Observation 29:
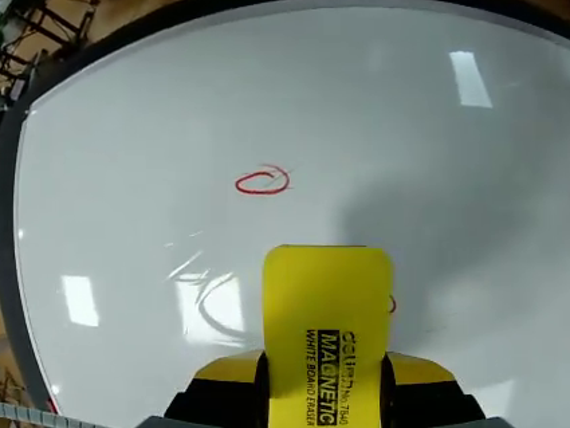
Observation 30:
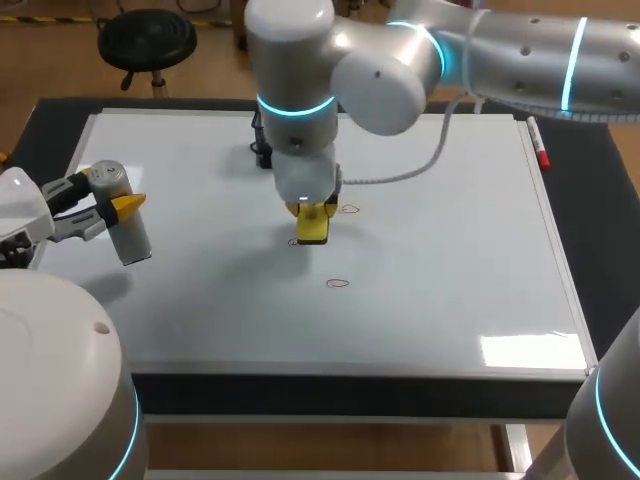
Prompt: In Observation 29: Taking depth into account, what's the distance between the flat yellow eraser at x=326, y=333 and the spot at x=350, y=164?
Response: approx. 11.7 cm

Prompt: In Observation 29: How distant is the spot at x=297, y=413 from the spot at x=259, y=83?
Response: approx. 19.9 cm

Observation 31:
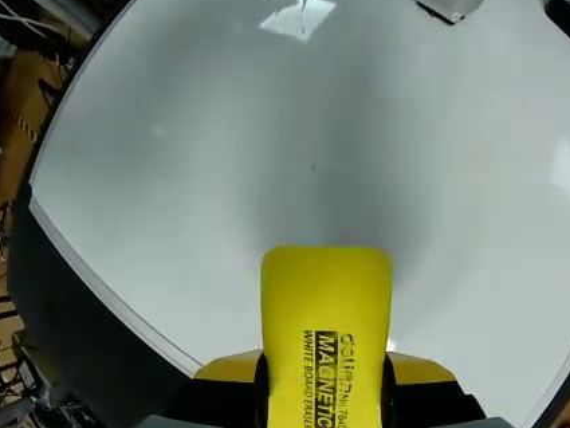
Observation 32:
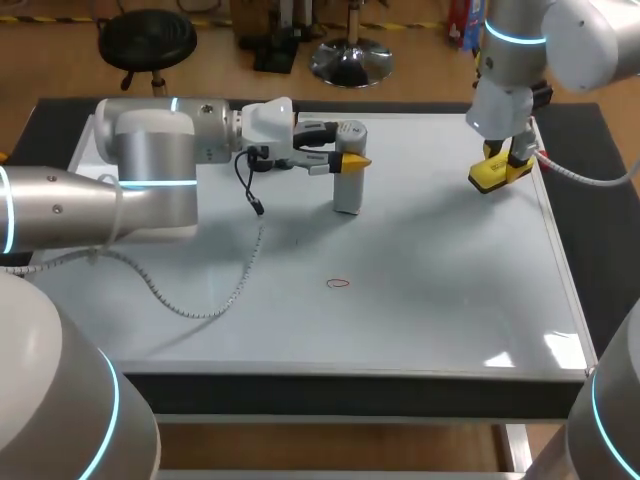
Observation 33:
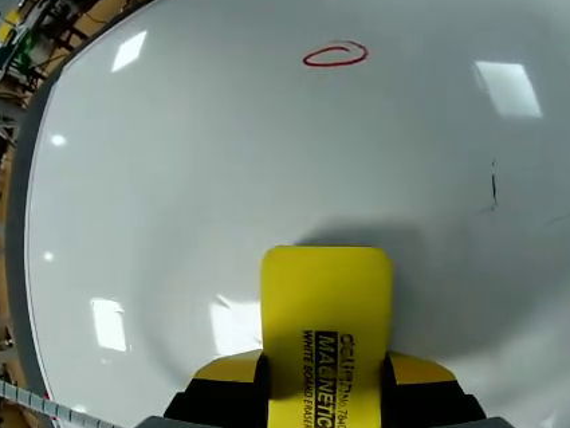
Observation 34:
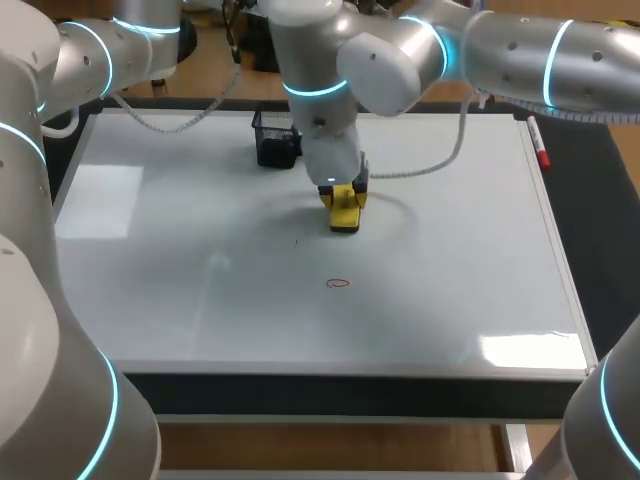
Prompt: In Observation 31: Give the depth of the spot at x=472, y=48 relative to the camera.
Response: approx. 15.8 cm

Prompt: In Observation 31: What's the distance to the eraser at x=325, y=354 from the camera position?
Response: approx. 8.5 cm

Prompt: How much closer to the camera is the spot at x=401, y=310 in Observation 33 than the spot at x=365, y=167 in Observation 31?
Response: 5.4 cm

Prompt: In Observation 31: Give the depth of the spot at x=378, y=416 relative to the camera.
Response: approx. 7.9 cm

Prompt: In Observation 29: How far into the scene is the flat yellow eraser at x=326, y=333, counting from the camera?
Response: approx. 8.9 cm

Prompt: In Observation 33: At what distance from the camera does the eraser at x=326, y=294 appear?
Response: approx. 9.1 cm

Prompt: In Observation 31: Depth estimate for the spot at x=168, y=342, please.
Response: approx. 18.7 cm

